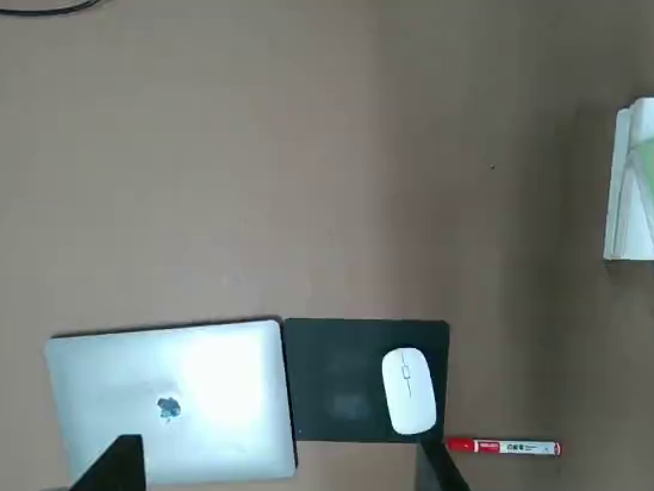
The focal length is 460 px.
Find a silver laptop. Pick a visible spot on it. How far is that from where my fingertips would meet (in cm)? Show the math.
Where the fingertips would meet: pixel (283, 442), depth ~ 15.6 cm
Silver laptop: pixel (201, 390), depth ~ 59.4 cm
Ahead = object depth - fingertip depth = 59.4 - 15.6 = 43.8 cm
Right of the fingertips ~ -12.8 cm
Down from the fingertips ~ 7.5 cm
Straight-line distance = sqrt(ahead**2 + right**2 + down**2) = sqrt(43.8**2 + (-12.8)**2 + 7.5**2) = 46.2 cm
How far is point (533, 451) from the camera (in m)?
0.591
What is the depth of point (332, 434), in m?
0.602
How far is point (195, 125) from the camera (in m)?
0.550
